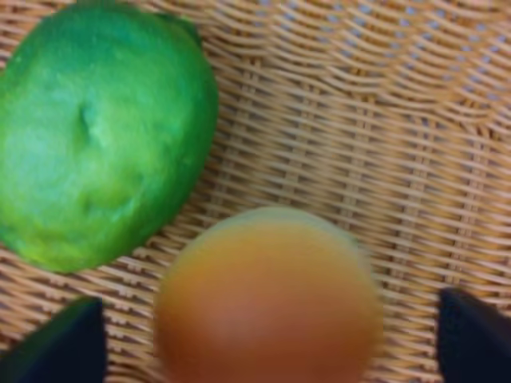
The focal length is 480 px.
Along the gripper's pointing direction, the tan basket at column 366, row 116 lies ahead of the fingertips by 10.1 centimeters.
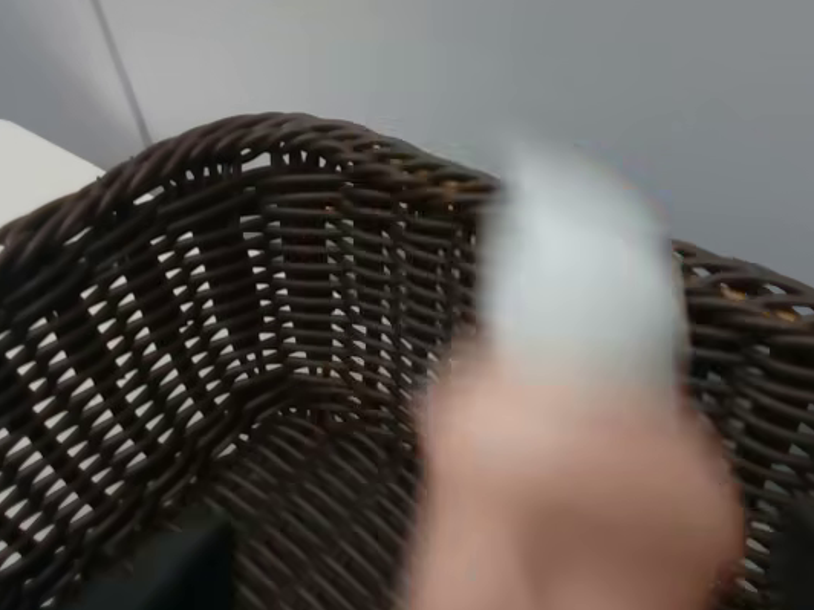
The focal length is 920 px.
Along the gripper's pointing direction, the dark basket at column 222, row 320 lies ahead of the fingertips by 19.8 centimeters.
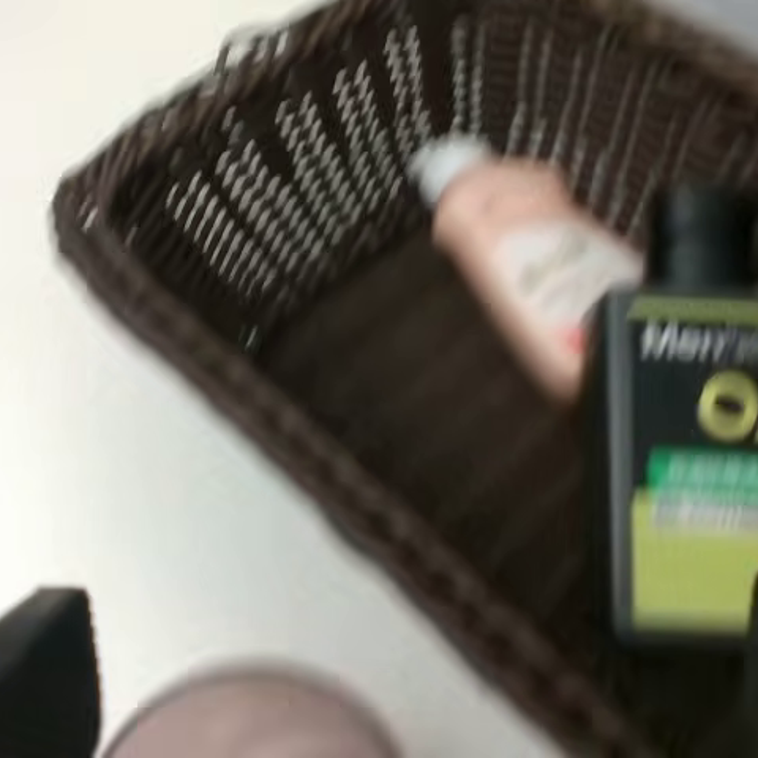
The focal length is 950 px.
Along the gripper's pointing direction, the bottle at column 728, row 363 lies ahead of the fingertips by 14.9 centimeters.
